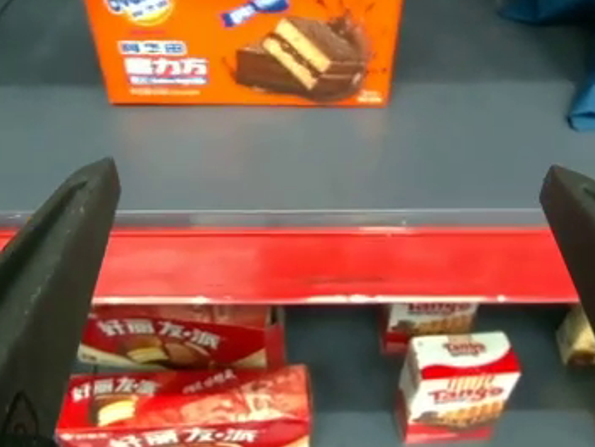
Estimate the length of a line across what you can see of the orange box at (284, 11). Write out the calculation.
True size ≈ 19.0 cm
Edges: (86, 9), (400, 13)
Size in the image = √((400 - 86)² + (13 - 9)²) = 314 px
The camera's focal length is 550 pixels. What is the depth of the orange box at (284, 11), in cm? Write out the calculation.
Depth = focal length × true size / size in the image = 550 × 19.0 / 314 = 33.3 cm
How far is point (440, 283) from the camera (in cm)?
30.0
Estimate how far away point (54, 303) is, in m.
0.089
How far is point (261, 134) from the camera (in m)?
0.354
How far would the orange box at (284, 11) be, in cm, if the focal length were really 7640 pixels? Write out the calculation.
Depth = focal length × true size / size in the image = 7640 × 19.0 / 314 = 462.3 cm
